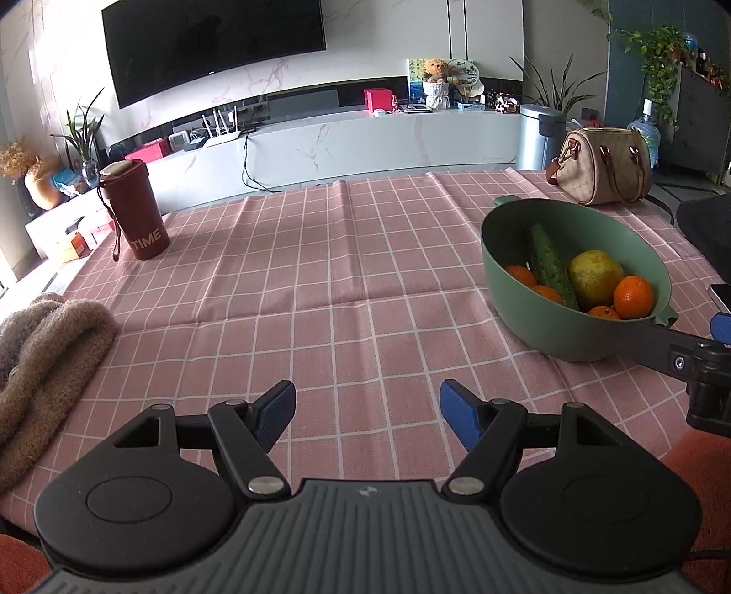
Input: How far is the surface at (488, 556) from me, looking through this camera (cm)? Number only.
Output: 3.7
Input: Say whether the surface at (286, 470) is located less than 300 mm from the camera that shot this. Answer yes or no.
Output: yes
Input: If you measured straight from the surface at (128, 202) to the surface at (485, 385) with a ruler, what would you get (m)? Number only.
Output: 0.524
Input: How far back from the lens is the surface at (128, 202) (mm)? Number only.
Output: 404
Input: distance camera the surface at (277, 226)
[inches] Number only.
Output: 19.3
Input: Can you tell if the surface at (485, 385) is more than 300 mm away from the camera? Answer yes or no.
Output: no
